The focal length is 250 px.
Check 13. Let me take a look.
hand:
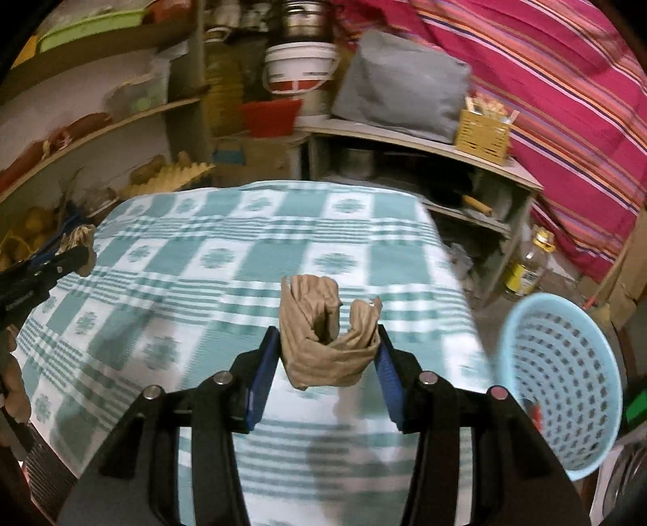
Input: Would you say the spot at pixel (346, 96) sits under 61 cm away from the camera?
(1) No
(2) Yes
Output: 1
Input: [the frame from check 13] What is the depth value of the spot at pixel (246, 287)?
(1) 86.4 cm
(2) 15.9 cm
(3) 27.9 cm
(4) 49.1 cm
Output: 3
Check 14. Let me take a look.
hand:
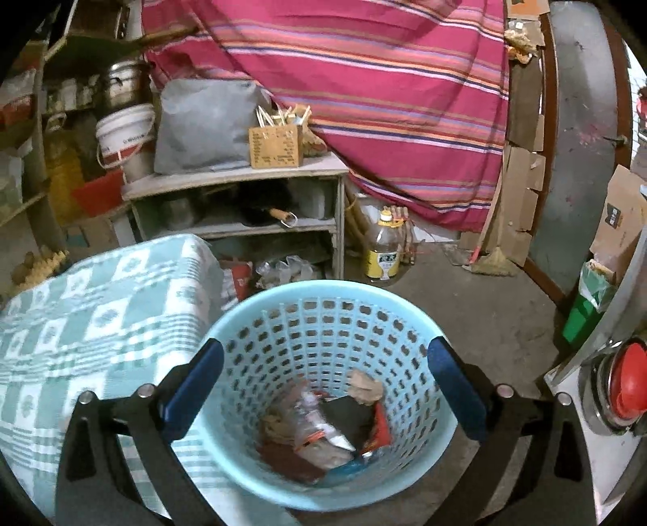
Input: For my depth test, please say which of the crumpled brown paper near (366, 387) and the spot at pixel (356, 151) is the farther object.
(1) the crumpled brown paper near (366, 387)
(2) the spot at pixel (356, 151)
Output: 2
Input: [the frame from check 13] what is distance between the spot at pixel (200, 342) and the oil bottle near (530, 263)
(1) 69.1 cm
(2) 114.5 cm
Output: 2
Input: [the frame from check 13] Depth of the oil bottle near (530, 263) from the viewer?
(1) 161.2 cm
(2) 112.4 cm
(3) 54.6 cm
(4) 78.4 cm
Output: 4
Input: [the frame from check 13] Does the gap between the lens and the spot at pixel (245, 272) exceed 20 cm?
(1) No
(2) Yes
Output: 2
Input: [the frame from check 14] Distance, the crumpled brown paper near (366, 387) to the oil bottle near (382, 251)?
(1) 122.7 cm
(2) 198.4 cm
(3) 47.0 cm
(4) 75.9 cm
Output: 4
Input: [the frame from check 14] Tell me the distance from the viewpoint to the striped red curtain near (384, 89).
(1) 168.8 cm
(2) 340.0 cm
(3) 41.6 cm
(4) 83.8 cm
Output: 4
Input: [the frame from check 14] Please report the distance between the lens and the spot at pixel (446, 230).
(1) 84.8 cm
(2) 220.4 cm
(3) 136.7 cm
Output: 3
